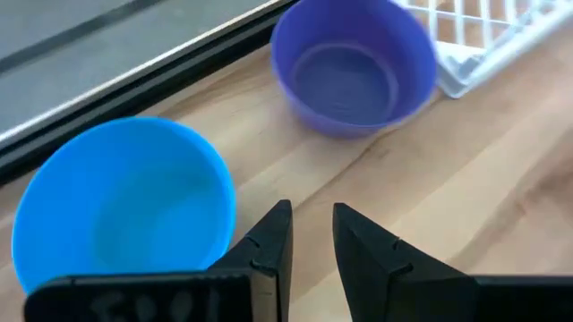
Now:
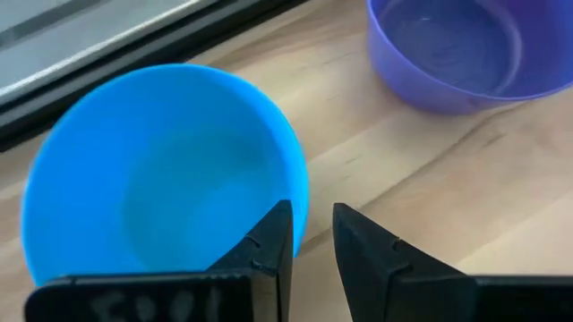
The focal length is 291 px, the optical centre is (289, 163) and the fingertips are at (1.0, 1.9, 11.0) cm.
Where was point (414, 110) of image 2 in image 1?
[323, 137]
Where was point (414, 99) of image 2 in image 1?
[320, 129]
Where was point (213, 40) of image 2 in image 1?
[159, 97]
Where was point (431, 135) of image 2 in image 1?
[337, 155]
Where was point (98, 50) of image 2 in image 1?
[66, 108]
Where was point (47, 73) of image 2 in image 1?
[28, 127]
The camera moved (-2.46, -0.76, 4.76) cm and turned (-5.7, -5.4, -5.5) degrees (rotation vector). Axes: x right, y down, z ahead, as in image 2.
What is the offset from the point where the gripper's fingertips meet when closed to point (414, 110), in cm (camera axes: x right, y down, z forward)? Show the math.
Same point in image 1: (323, 137)
Lens distortion: small
With the camera's turn undone = (323, 137) rotated by (5.7, 5.4, 5.5) degrees = (356, 112)
Parallax in x = 356 − 414 = -58 px
Pixels from centre = 356 − 289 = 67 px
Depth = (focal length × move right − pixels from centre × move ahead) / parallax = (291 × (-2.46) − 67 × 4.76) / (-58) = (-715.86 − 318.92) / (-58) = -1034.78 / (-58) = 17.8 cm
Right of the camera = (x − centre x) × depth / focal length = (414 − 289) × 17.8 / 291 = 7.6 cm
Down from the camera = (y − centre y) × depth / focal length = (110 − 163) × 17.8 / 291 = -3.2 cm
Offset = (right, down, depth) − fingertips = (7.6, -3.2, 17.8) − (1.0, 1.9, 11.0) = (6.6, -5.1, 6.8) cm
Between the fingers? no
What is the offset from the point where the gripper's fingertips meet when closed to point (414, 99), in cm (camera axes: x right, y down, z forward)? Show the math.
Same point in image 1: (320, 129)
Lens distortion: small
With the camera's turn undone = (320, 129) rotated by (5.7, 5.4, 5.5) degrees = (353, 103)
Parallax in x = 353 − 414 = -61 px
Pixels from centre = 353 − 289 = 64 px
Depth = (focal length × move right − pixels from centre × move ahead) / parallax = (291 × (-2.46) − 64 × 4.76) / (-61) = (-715.86 − 304.64) / (-61) = -1020.5 / (-61) = 16.7 cm
Right of the camera = (x − centre x) × depth / focal length = (414 − 289) × 16.7 / 291 = 7.2 cm
Down from the camera = (y − centre y) × depth / focal length = (99 − 163) × 16.7 / 291 = -3.7 cm
Offset = (right, down, depth) − fingertips = (7.2, -3.7, 16.7) − (1.0, 1.9, 11.0) = (6.2, -5.6, 5.7) cm
Between the fingers? no
